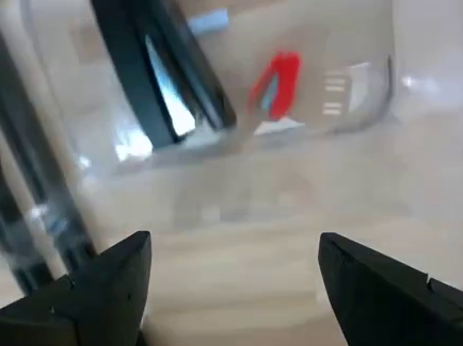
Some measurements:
Sliding the black stapler at (161,79) straight sideways in the image until it meets the small red staple remover at (276,83), which direction would it travel: left or right?
=> Right.
If the black stapler at (161,79) slides left in the image, does the sideways gap between it and the small red staple remover at (276,83) get smaller?
=> No.
